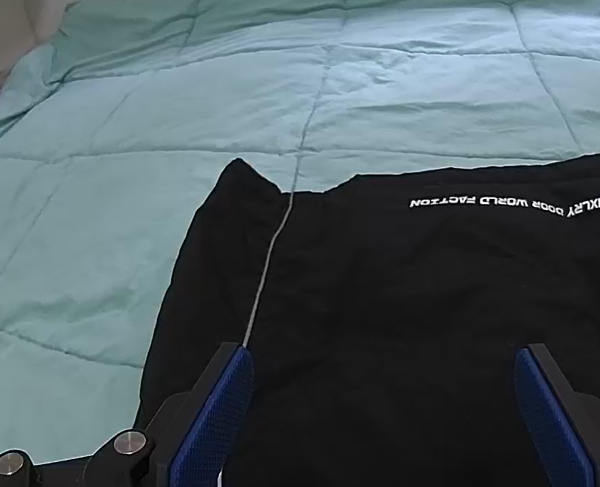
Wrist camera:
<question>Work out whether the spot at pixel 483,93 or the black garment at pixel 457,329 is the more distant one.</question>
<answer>spot at pixel 483,93</answer>
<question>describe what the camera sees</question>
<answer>A black garment with white lettering lies on a light teal quilted cover, with two blue-padded gripper fingers at the bottom of the view.</answer>
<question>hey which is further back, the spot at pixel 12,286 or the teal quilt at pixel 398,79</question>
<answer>teal quilt at pixel 398,79</answer>
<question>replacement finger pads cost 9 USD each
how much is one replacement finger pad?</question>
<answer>9 USD</answer>
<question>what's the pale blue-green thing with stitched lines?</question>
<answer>a quilt or comforter</answer>
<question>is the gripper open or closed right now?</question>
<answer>The gripper is open, with its two fingers spread apart.</answer>
